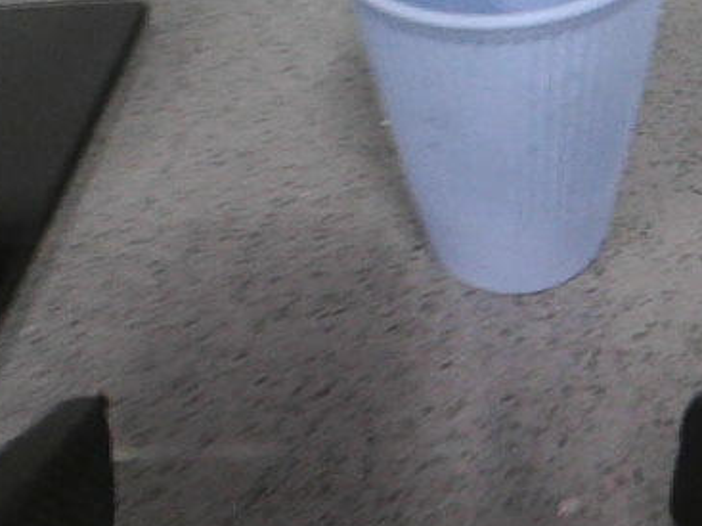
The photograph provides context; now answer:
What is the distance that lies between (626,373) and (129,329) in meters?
0.15

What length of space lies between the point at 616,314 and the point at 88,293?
6.51 inches

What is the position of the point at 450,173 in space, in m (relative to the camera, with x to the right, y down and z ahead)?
(0.025, -0.022, 0.232)

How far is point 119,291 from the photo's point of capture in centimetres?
30.6

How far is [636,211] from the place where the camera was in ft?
0.95

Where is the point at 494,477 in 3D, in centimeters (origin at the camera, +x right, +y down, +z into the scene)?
(3.7, 5.4, 24.0)

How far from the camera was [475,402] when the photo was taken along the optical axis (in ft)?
0.84

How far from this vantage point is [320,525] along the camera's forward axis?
24.0 cm

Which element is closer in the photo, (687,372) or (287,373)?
(687,372)

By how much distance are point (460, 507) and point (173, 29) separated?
0.837ft

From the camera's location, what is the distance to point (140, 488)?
256mm

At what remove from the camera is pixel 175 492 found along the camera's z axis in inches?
9.98

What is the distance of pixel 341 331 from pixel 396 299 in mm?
20

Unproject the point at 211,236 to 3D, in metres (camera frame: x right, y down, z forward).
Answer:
(-0.046, -0.009, 0.316)

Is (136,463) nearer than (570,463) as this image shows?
No

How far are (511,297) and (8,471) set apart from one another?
0.650 ft

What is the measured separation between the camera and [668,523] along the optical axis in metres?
0.22

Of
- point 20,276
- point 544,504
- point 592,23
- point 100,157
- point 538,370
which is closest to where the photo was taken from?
point 592,23

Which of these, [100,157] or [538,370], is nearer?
[538,370]

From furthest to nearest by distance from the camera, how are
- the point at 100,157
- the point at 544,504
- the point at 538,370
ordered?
the point at 100,157
the point at 538,370
the point at 544,504

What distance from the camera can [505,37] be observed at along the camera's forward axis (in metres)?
0.19

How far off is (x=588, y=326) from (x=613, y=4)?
0.347ft

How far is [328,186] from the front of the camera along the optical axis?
1.057ft
